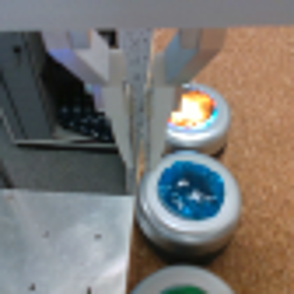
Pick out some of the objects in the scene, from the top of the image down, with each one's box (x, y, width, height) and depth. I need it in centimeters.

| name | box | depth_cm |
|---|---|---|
| round silver tin | [164, 84, 67, 70] | 26.7 |
| round silver tin | [136, 150, 106, 106] | 22.1 |
| metal plate | [0, 189, 133, 105] | 70.9 |

